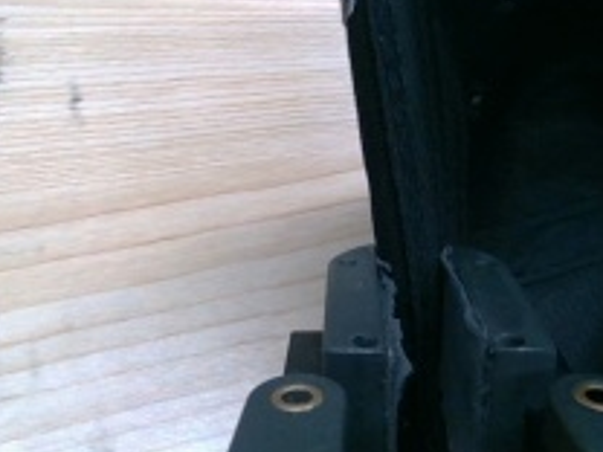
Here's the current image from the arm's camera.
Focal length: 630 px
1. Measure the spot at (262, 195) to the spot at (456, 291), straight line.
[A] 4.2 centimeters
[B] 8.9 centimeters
B
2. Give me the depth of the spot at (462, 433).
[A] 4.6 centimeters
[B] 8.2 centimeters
B
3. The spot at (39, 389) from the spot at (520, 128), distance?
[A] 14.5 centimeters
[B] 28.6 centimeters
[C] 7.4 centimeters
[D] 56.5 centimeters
A
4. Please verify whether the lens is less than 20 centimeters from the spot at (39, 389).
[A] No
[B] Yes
B
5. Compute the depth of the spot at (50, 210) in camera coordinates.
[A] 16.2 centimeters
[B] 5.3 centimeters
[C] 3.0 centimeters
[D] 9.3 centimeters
A
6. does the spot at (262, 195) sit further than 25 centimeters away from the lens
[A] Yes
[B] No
B
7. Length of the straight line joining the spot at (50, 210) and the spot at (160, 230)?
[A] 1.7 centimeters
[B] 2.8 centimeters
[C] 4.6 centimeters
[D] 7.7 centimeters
B
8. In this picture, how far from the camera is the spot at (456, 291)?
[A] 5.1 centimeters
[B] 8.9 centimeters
B
